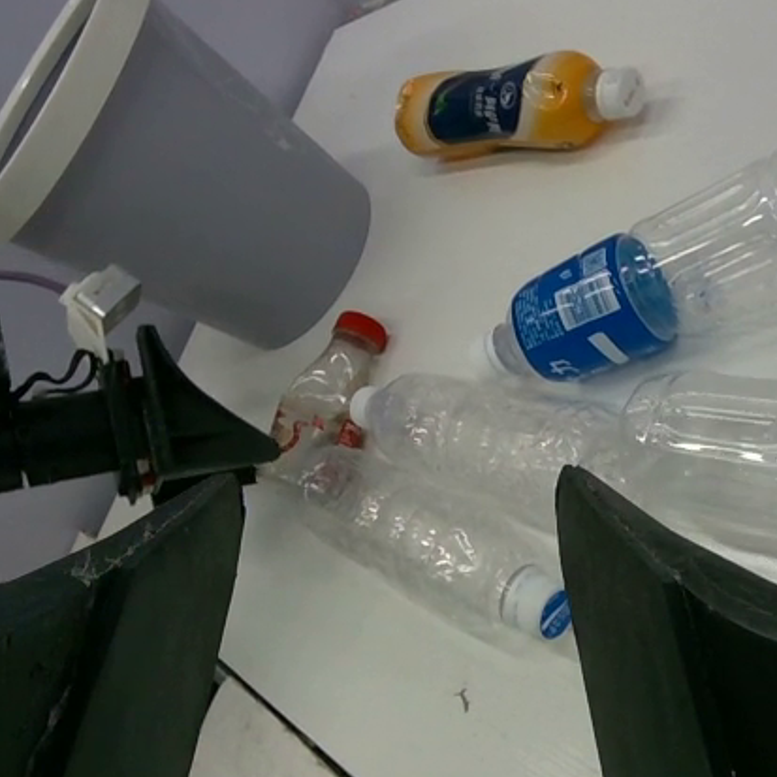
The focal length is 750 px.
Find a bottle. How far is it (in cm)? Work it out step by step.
Position in the image: (557, 98)
Edges: (515, 64), (522, 147)
Size in pixels = sqrt((522 - 515)^2 + (147 - 64)^2) = 83 px
Real size: about 5.5 cm
Depth = focal length * real size / size in pixels = 750 * 5.5 / 83 = 49.7 cm
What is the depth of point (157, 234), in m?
0.569
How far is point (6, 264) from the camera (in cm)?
76.8
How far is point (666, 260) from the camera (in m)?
0.372
